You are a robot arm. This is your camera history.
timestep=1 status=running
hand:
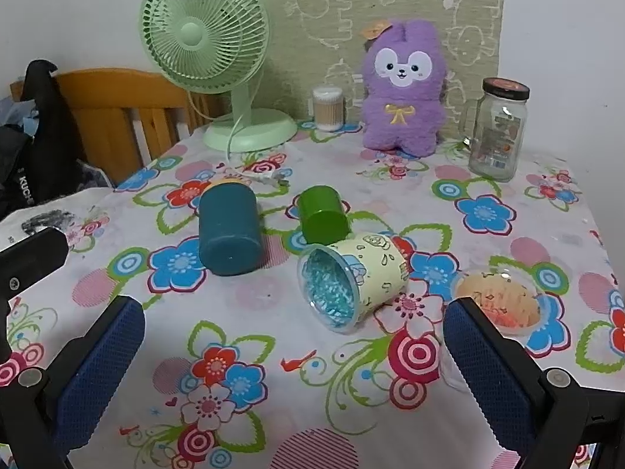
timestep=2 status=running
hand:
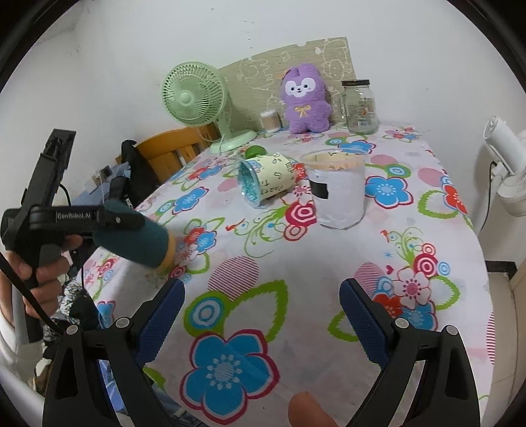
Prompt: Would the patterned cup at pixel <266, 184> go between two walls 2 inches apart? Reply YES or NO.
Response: NO

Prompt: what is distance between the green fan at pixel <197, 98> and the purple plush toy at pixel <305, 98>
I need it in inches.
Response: 11.9 inches

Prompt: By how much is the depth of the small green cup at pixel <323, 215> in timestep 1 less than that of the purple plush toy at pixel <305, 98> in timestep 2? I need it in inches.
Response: 3.8 inches

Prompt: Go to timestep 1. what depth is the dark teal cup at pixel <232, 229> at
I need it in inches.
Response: 13.3 inches

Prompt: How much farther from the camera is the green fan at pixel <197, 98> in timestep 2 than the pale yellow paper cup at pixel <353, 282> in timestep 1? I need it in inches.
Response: 8.0 inches

